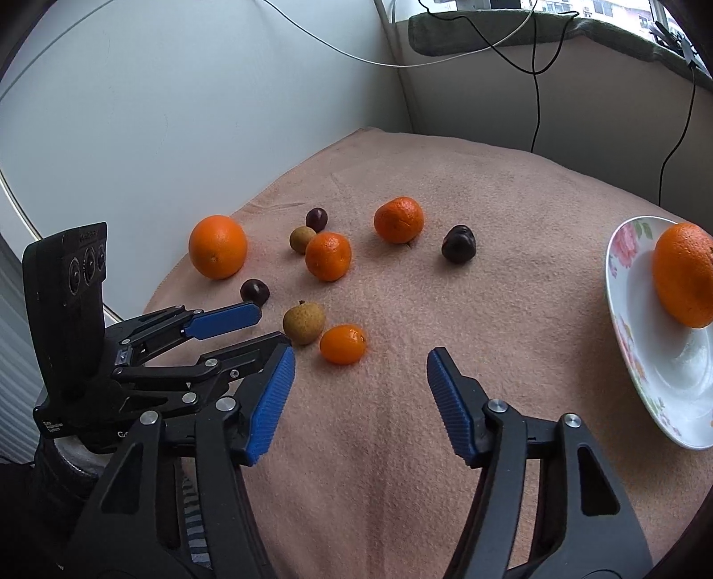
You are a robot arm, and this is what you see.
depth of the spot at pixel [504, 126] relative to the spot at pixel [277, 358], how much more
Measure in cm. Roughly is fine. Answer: 25 centimetres
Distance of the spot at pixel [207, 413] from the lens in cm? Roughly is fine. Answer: 7 centimetres
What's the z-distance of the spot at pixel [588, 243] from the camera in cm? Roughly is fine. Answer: 16 centimetres
